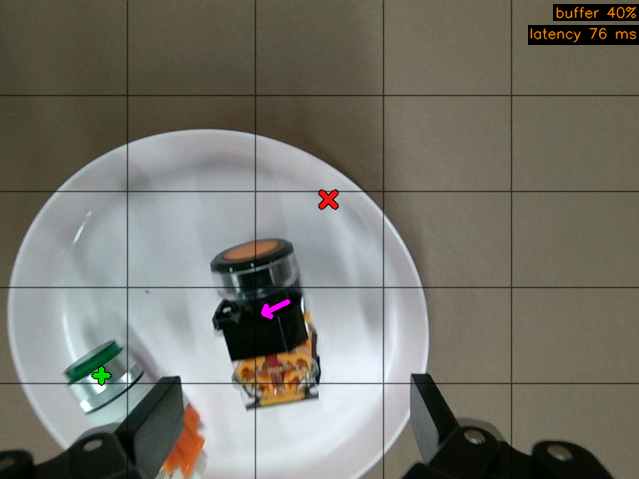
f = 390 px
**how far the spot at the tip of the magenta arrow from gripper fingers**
It's 3.5 cm.

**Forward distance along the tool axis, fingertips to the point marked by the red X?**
Approximately 1.2 cm.

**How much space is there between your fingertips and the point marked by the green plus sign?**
The point marked by the green plus sign is 8.3 cm away.

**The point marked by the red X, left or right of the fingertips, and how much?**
I'd say 1.4 cm to the right.

